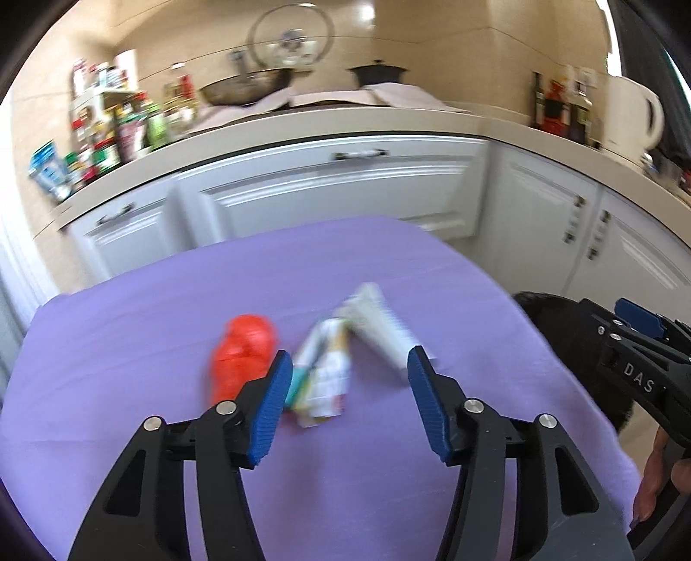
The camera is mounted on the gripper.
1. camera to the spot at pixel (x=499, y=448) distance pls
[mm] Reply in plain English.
Along the camera's viewing axis, the spot at pixel (x=499, y=448) is 54 millimetres out.
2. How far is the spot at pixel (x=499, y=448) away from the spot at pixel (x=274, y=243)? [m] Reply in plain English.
The spot at pixel (x=499, y=448) and the spot at pixel (x=274, y=243) are 0.339 metres apart.
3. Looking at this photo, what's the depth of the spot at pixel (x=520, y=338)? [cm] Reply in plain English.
The spot at pixel (x=520, y=338) sits 19.7 centimetres from the camera.
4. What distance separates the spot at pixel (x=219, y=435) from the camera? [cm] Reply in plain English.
The distance from the camera to the spot at pixel (x=219, y=435) is 6.1 centimetres.
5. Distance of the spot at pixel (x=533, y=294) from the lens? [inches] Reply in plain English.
The distance from the camera to the spot at pixel (x=533, y=294) is 13.7 inches.
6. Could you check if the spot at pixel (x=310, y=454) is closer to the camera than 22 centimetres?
Yes.
